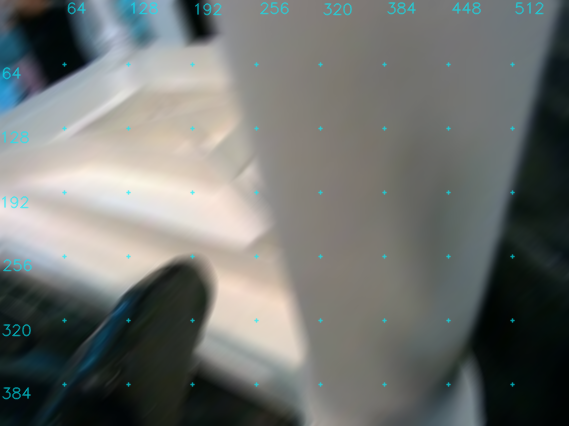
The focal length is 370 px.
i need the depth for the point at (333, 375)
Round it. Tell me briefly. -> The depth is 0.07 m.
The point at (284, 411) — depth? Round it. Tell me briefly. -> 0.13 m from the camera.
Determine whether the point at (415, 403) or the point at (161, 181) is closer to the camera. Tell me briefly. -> The closer one is the point at (415, 403).
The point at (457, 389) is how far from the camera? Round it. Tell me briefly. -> Roughly 0.08 m from the viewpoint.
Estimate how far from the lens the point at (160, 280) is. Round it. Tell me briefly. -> Maybe 0.08 m.
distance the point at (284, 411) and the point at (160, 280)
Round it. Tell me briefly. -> Around 0.08 m, point to point.
